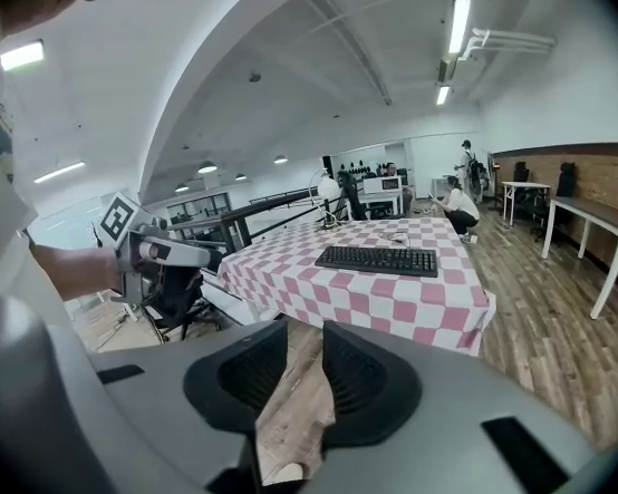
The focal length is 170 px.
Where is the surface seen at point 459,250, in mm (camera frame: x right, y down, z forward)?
(610, 19, 561)

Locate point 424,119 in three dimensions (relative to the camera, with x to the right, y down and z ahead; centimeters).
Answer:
(421.2, -452.2, 450.2)

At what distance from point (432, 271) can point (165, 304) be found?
184.1 centimetres

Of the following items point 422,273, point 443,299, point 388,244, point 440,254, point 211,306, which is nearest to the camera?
point 443,299

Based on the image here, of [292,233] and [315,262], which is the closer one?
[315,262]

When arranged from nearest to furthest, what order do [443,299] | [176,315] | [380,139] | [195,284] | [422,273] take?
[443,299], [422,273], [176,315], [195,284], [380,139]

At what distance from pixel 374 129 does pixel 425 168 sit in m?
2.49

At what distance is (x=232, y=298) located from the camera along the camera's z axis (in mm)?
1922

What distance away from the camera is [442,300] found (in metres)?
0.38

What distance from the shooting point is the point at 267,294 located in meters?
0.89

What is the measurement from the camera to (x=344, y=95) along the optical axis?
164.67 inches

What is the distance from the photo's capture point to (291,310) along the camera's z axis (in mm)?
812

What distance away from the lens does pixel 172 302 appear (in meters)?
1.21

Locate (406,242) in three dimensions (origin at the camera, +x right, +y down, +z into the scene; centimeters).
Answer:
(46.2, -1.8, 74.0)

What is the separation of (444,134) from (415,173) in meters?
1.80

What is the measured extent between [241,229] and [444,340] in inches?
56.42

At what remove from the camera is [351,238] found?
0.95 meters

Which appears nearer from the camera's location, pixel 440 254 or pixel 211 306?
pixel 440 254

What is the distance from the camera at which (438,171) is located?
16.226ft

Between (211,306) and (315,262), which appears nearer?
(315,262)

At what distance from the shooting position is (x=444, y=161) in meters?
4.68

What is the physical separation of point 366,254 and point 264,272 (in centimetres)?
46.6

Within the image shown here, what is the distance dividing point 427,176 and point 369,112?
3365 millimetres
